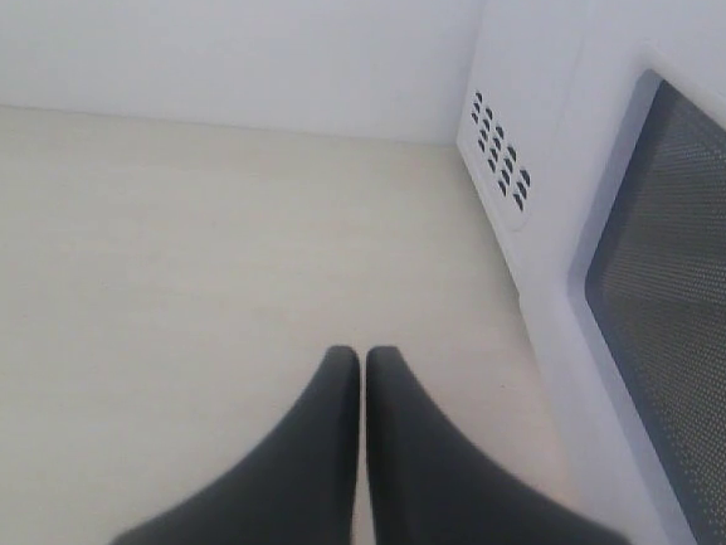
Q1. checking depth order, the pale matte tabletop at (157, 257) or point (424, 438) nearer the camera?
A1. point (424, 438)

